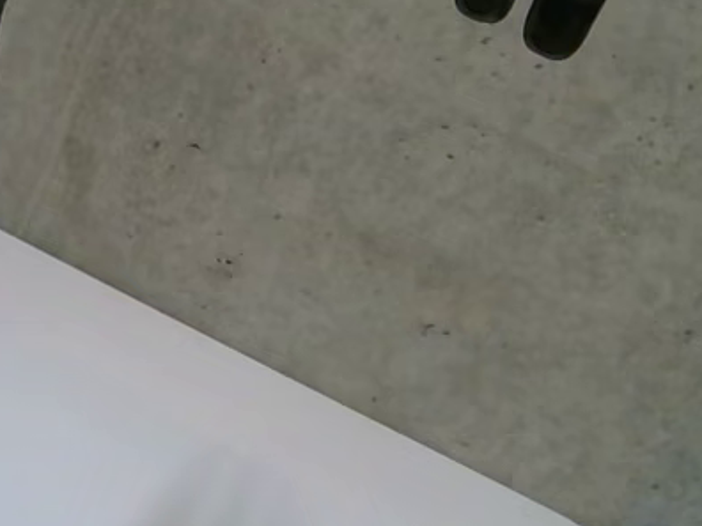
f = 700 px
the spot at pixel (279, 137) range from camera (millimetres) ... 652
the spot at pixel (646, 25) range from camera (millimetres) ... 605
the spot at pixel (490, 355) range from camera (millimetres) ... 684
